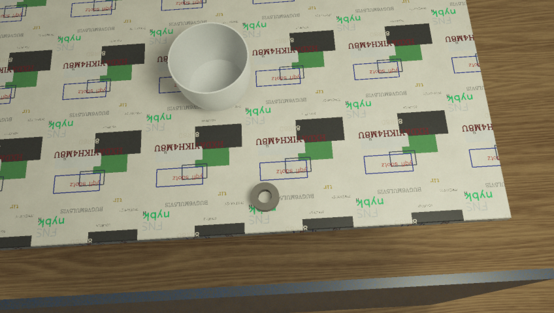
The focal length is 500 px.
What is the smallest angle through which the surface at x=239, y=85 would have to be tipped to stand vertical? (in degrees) 2 deg
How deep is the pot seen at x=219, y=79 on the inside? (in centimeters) 13.4 cm
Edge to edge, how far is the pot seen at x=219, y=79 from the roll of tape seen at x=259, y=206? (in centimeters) 20.4 cm
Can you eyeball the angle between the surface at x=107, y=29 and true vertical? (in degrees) 90 deg
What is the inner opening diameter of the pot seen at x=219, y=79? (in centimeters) 17.9 cm
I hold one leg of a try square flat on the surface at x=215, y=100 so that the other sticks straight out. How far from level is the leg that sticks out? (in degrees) 2 deg
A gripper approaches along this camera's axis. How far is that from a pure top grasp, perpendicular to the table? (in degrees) 19 deg
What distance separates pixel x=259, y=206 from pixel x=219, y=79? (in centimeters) 35.1 cm
